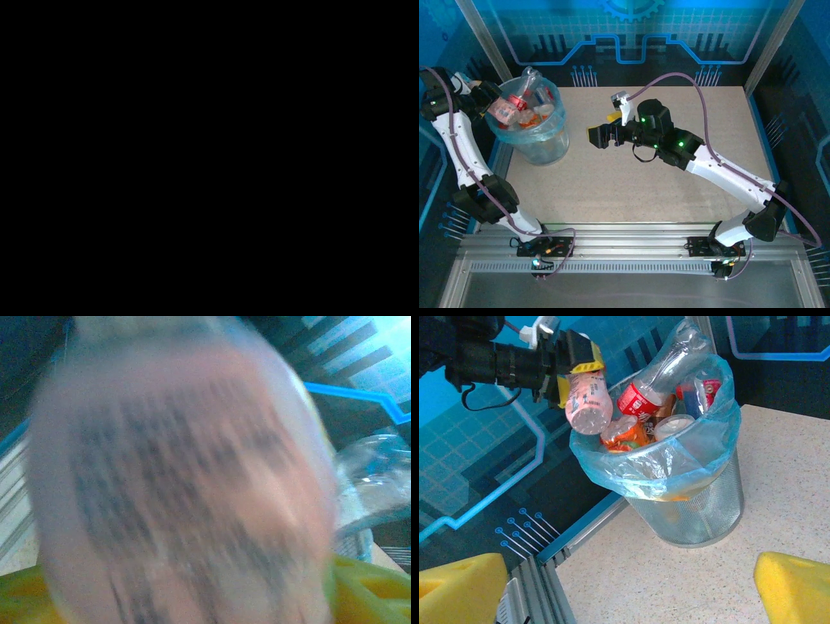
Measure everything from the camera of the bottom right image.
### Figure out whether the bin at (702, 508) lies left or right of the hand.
Right for the bin at (702, 508).

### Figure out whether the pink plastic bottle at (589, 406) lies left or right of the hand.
Left for the pink plastic bottle at (589, 406).

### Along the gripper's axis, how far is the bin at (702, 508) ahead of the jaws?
That'd be 10.8 inches.

